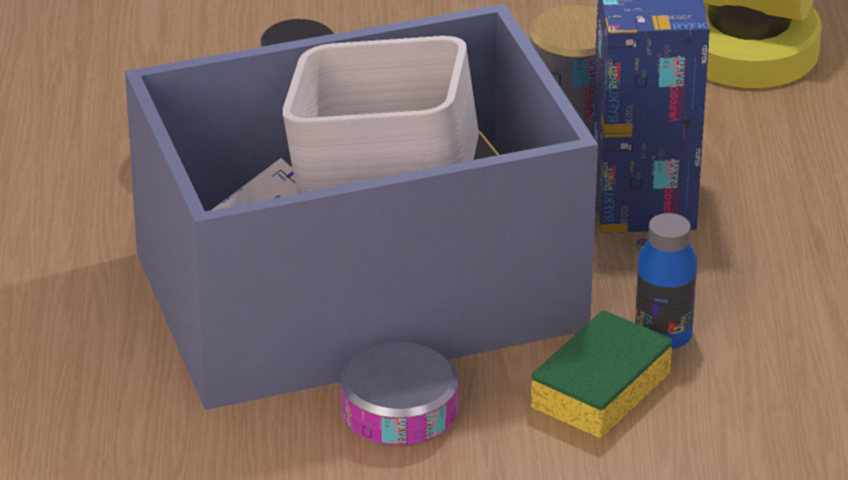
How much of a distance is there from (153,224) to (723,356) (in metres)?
0.436

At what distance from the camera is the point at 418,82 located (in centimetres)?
238.9

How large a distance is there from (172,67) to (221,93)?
0.046 m

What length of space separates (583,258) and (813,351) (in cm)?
18.8

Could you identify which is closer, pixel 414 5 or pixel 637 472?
pixel 637 472

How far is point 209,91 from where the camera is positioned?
2.386 meters

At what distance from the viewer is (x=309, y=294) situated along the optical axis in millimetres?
2280

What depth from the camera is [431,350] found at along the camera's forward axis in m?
2.311

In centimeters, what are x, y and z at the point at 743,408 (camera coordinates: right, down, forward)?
(23.3, 12.3, 231.3)

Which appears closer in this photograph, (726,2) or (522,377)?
(522,377)

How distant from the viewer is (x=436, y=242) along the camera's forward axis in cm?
229.0

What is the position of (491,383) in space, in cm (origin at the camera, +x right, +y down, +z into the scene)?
(5.0, 10.6, 233.6)

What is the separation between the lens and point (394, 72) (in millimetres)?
2387

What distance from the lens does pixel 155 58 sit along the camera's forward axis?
8.812 ft

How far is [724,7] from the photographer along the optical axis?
103.86 inches

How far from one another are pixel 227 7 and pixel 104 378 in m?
0.515
